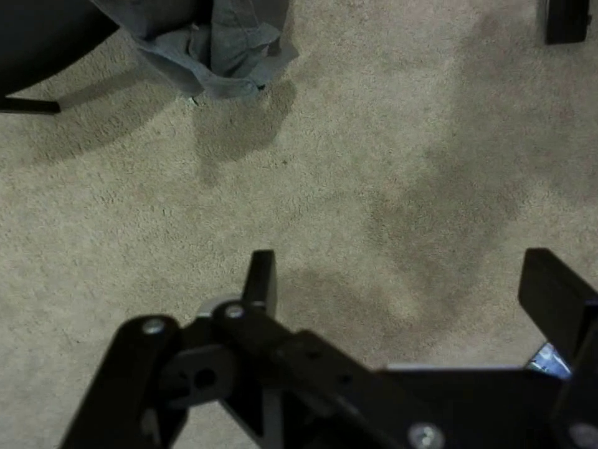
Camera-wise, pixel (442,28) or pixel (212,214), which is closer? pixel (442,28)
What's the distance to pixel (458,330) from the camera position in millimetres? 1183 millimetres
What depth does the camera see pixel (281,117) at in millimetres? 1060 millimetres
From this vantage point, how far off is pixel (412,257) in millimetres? 1136 millimetres
